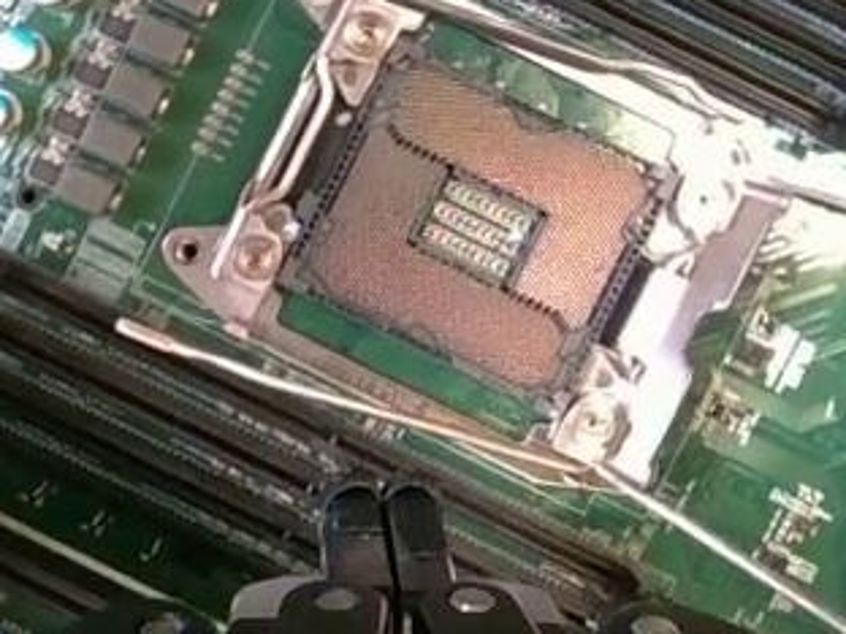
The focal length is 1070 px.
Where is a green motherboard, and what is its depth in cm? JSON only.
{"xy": [825, 418], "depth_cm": 20.1}
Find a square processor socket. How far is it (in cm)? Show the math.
Location: (475, 228)
Edges: (328, 155), (621, 302)
Size in the image = sqrt((621 - 328)**2 + (302 - 155)**2) = 328 px
Actual size ~ 6.1 cm
Depth = focal length * actual size / size in the image = 1070 * 6.1 / 328 = 19.9 cm
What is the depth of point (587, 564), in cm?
19.7
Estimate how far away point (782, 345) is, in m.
0.20
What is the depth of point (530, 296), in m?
0.20
